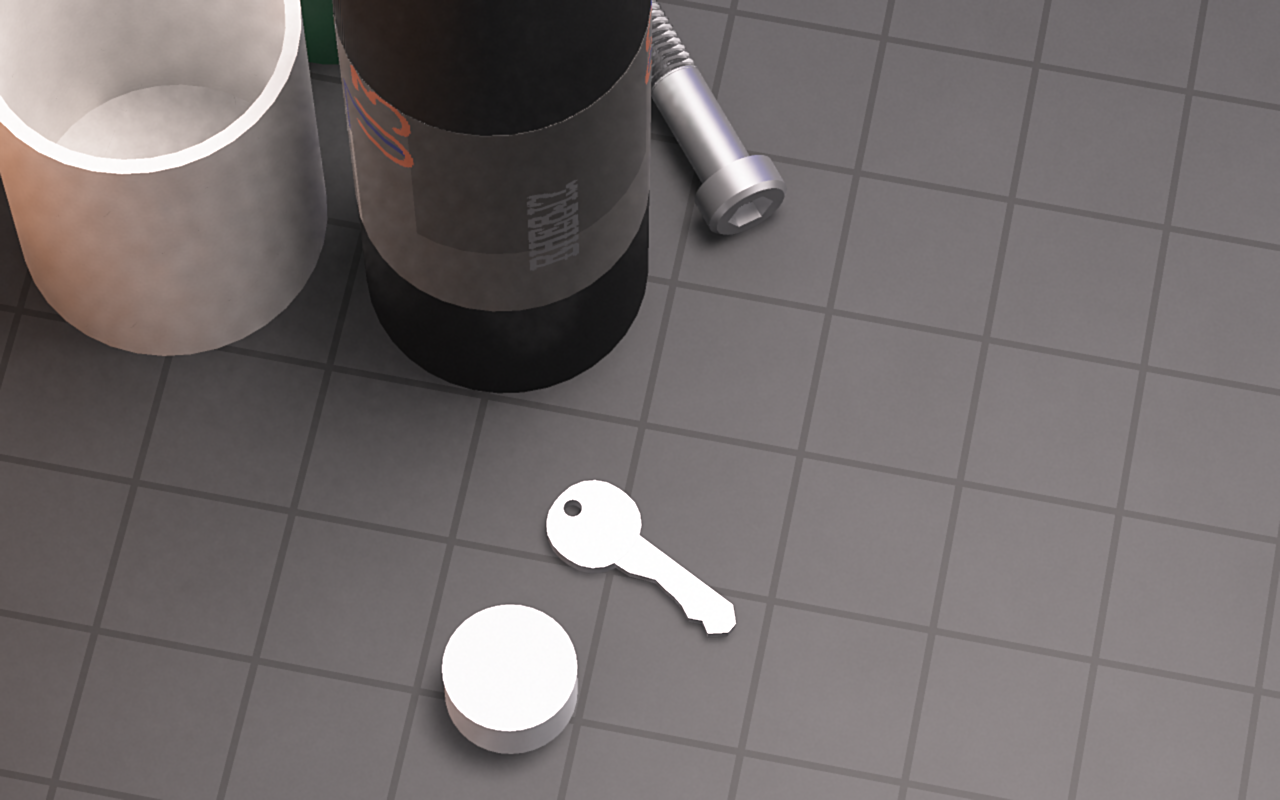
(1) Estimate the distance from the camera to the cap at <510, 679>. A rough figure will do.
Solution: approx. 0.87 m
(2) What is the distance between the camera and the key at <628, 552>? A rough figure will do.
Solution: approx. 0.89 m
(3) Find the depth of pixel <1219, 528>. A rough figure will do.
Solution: approx. 0.90 m
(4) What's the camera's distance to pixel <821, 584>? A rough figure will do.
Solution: approx. 0.89 m
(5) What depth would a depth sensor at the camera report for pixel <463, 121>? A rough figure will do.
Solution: approx. 0.80 m
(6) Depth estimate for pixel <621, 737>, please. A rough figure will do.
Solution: approx. 0.88 m
